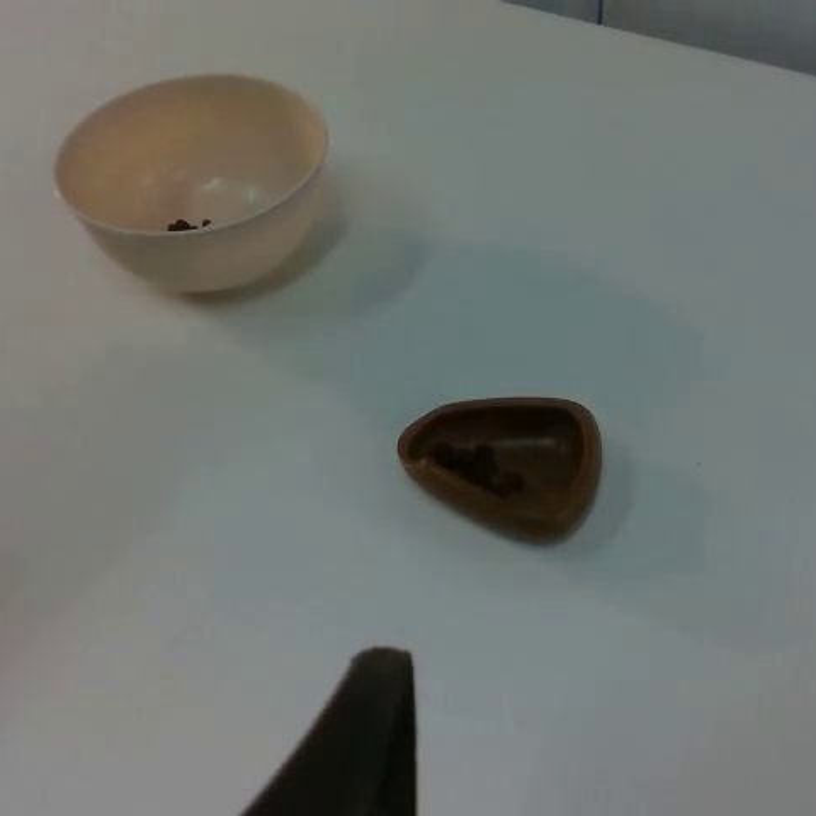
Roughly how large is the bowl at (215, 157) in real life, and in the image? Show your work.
Real size ≈ 13.7 cm
Opposite edges: (56, 183), (320, 183)
Size in the image = 320 - 56 = 264 px
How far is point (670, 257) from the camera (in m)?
0.590
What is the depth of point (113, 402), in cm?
53.3
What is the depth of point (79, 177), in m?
0.565
